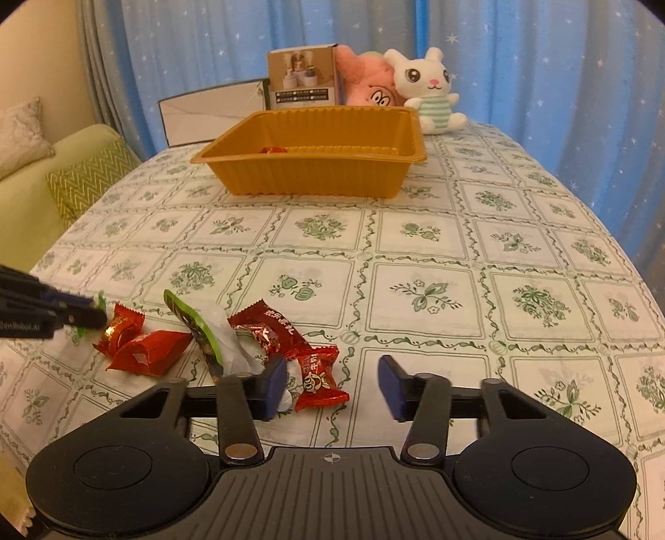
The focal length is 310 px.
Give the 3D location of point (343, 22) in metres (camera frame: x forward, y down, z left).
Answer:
(0.622, -0.728, -0.032)

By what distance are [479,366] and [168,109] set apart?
75.8 cm

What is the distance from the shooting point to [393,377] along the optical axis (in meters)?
0.100

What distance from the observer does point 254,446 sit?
5.8 centimetres

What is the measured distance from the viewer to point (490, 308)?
214 mm

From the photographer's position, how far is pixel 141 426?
0.191 ft

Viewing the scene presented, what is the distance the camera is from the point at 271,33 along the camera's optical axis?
0.712m

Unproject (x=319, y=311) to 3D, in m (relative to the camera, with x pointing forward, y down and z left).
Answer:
(0.226, 0.017, 0.008)

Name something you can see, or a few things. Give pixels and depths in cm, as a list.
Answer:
- printed carton [301,79]: 51.3 cm
- white bunny plush [432,95]: 47.5 cm
- small red candy [317,380]: 16.5 cm
- pink plush [369,87]: 51.6 cm

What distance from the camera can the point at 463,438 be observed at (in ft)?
0.468

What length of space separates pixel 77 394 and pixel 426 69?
0.677 meters

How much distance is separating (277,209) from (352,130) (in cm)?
21.2

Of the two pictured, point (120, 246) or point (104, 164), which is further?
point (104, 164)

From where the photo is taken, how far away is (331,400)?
0.526 ft

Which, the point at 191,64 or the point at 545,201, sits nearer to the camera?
the point at 545,201

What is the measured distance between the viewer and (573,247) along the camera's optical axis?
0.857 feet

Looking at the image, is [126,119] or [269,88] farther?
[126,119]

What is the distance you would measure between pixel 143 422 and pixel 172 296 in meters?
0.145
